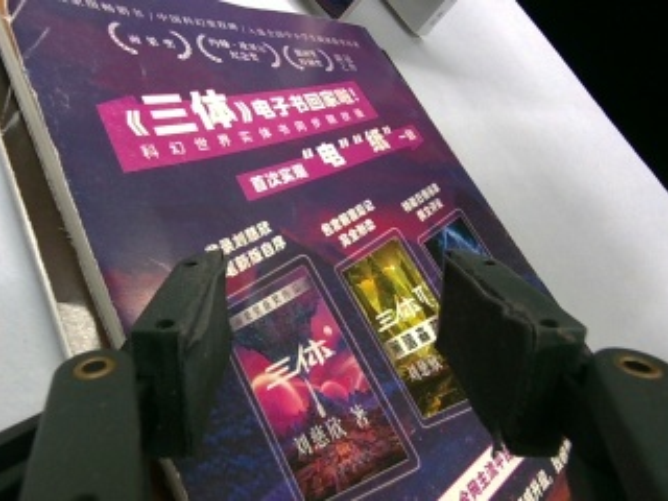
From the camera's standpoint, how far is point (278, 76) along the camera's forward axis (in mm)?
184

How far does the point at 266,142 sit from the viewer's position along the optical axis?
6.26 inches

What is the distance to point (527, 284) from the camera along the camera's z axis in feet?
0.285

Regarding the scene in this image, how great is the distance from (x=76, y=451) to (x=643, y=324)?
1.058ft

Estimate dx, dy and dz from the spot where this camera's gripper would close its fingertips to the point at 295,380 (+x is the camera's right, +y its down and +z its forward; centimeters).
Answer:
(-1.2, 2.8, 0.7)

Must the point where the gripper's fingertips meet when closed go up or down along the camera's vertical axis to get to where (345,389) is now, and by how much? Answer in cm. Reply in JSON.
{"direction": "down", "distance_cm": 3.2}

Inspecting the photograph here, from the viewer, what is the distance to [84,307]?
4.08 inches

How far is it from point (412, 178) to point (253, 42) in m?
0.089

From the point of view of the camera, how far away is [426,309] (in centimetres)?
16.4

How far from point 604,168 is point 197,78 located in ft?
1.220

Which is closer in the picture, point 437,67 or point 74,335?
point 74,335

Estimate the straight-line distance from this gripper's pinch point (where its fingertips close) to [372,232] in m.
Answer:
0.058

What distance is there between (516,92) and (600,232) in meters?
0.132

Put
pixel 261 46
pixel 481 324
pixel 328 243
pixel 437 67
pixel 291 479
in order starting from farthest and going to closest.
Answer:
pixel 437 67, pixel 261 46, pixel 328 243, pixel 291 479, pixel 481 324

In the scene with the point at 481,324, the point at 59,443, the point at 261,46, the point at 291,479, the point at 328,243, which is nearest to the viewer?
the point at 59,443

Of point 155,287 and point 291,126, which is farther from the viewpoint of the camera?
point 291,126

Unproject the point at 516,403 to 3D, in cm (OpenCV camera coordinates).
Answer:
(2.9, 2.5, 7.5)

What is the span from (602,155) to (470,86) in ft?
0.566

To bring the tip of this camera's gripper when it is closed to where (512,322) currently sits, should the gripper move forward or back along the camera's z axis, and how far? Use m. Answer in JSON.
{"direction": "back", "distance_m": 0.037}

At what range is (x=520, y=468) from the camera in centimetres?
15.0

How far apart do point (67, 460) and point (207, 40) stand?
160 millimetres

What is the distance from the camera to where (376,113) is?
0.700 feet

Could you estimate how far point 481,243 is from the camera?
20.8 centimetres

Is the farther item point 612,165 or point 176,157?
point 612,165

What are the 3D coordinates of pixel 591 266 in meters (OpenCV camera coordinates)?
(0.156, 0.010, 0.287)

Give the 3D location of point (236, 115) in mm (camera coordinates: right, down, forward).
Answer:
(-34, -48, 157)

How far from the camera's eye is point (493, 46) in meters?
0.406
